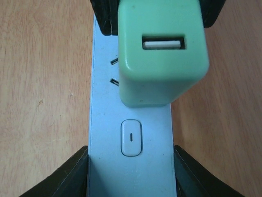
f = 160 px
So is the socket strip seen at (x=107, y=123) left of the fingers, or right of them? Left.
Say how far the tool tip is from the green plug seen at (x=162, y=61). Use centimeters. 6.8 cm.
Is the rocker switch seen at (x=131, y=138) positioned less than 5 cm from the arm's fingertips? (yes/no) Yes.
